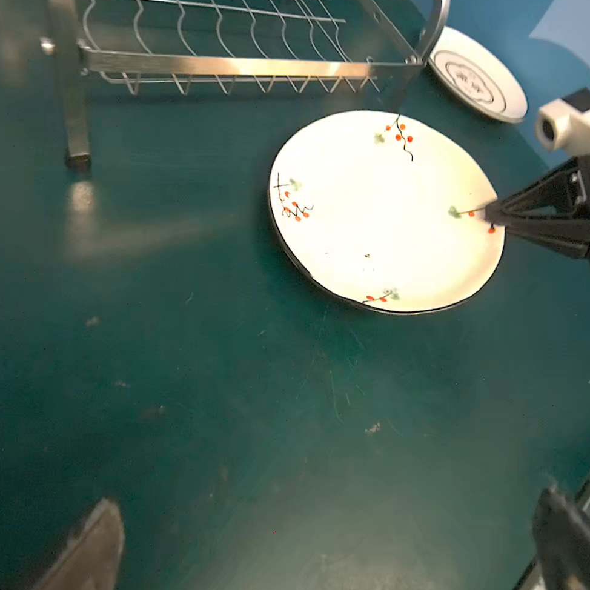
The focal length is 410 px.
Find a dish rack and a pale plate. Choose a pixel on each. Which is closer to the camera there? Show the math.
Dish rack: pixel (186, 0), depth ≈ 40.6 cm
Pale plate: pixel (377, 189), depth ≈ 34.8 cm
Comparison: 34.8 < 40.6
Closer to the camera: pale plate
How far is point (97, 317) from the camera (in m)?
0.234
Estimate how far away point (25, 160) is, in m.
0.259
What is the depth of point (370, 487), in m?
0.255
